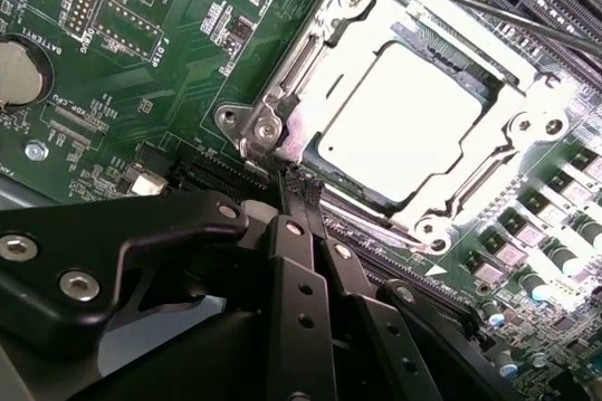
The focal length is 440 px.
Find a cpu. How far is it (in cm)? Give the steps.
Position in the image: (410, 123)
Edges: (363, 183), (442, 73)
Span in the image = sqrt((442 - 363)^2 + (183 - 73)^2) = 135 px
Actual span ≈ 4.2 cm
Depth = focal length * actual span / span in the image = 440 * 4.2 / 135 = 13.7 cm
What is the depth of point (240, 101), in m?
0.147
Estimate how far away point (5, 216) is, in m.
0.079
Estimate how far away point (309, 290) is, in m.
0.096
